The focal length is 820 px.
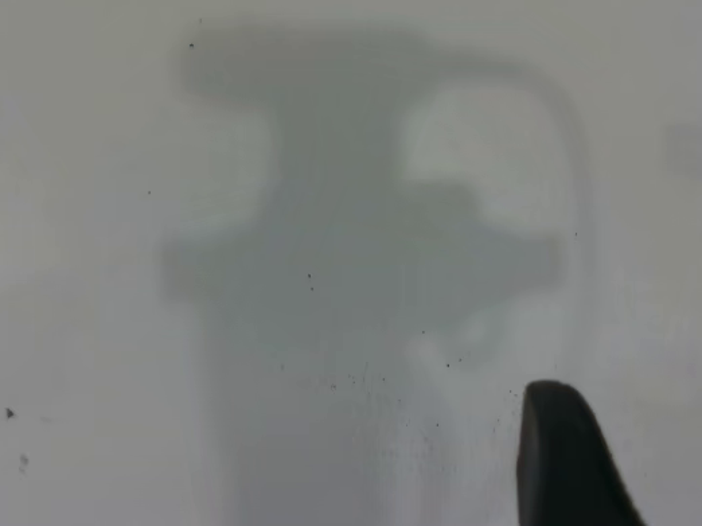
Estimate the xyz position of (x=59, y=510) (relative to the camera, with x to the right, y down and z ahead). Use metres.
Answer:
(-0.120, 0.102, 0.345)

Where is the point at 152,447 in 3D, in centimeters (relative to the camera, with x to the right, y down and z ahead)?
(-8.1, 7.6, 34.1)

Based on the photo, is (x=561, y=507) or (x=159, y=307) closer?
(x=561, y=507)

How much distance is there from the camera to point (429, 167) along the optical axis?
0.325 metres

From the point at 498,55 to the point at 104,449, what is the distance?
0.733 ft

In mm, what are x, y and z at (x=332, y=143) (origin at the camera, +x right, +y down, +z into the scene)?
(-7, -47, 322)

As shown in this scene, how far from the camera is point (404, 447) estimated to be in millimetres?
344

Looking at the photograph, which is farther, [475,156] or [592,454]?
[475,156]

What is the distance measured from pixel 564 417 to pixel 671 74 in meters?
0.250

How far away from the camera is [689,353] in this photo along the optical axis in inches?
13.39

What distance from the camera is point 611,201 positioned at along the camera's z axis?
12.94 inches

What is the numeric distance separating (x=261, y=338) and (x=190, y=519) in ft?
0.273

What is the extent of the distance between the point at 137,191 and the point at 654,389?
0.224m

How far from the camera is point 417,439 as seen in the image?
1.128 ft

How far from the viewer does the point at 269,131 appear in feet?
1.052

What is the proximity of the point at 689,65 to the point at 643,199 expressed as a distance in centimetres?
5.4

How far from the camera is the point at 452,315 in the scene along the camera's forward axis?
1.100 feet

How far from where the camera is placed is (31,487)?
1.125ft

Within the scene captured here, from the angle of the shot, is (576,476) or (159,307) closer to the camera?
(576,476)

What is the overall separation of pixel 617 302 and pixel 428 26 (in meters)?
0.134

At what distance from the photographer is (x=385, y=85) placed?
31.9 cm
